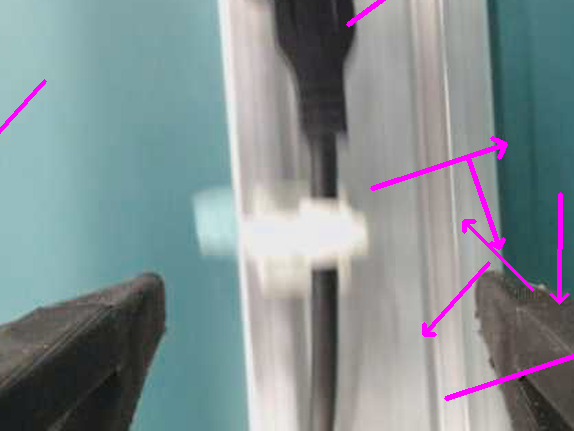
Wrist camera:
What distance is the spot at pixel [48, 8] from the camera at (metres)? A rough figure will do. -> around 0.23 m
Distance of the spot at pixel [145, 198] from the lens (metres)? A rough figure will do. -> around 0.23 m
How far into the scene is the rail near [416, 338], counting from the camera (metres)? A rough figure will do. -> around 0.21 m
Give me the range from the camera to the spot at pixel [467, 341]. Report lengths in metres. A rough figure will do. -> around 0.20 m
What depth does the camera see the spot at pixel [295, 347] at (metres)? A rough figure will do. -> around 0.21 m
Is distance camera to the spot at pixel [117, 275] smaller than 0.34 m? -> yes
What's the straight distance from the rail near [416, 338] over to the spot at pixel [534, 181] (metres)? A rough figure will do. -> around 0.06 m
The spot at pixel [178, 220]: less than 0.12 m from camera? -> no
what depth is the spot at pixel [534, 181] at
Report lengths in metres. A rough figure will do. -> around 0.23 m
